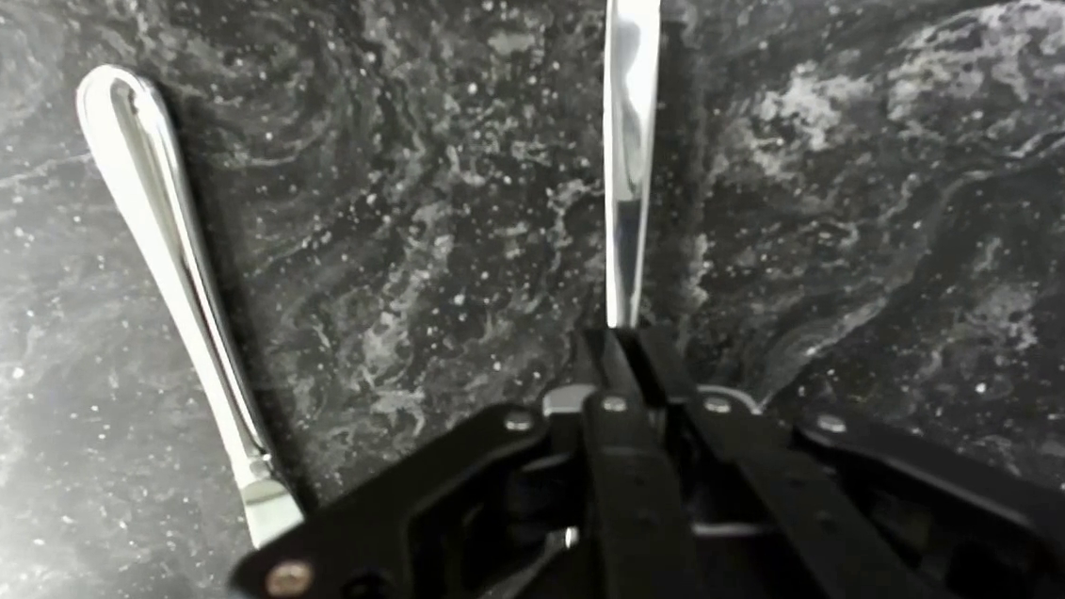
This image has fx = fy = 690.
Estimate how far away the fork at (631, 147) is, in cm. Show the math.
Real size ≈ 1.2 cm
Edges: (604, 146), (652, 148)
Size in the image = √((652 − 604)² + (148 − 146)²) = 48 px
Distance from the camera = focal length × real size ÷ size in the image = 690 × 1.2 ÷ 48 = 17.2 cm
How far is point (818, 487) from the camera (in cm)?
9.7
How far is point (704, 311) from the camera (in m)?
0.17
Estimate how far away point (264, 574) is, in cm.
8.5
